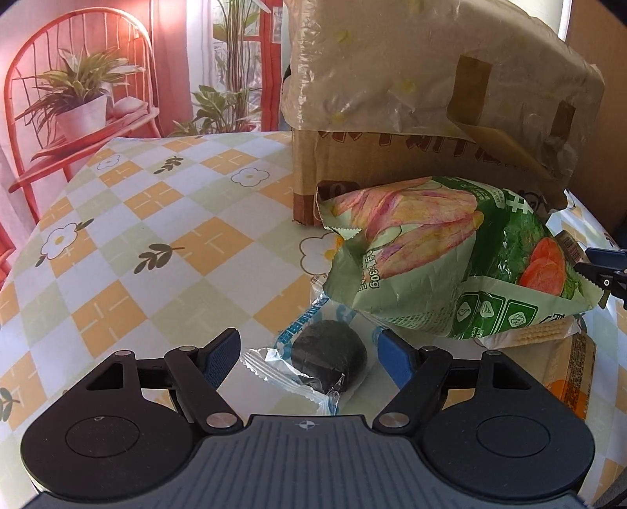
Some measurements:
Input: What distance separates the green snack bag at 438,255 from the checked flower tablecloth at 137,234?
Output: approximately 259 millimeters
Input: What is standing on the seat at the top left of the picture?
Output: A potted plant
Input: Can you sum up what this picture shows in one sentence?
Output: A black robot gripper reaches over a table with a patterned cloth, where a wrapped dark round item, a shiny food bag and a taped cardboard box are sitting.
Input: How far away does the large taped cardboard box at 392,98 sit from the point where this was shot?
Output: approximately 168 millimeters
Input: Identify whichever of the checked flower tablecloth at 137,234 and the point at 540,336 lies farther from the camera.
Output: the checked flower tablecloth
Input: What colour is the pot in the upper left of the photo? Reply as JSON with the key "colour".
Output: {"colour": "white"}
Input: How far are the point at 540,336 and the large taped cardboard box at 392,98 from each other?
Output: approximately 200 millimeters
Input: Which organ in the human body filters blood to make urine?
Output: The kidney
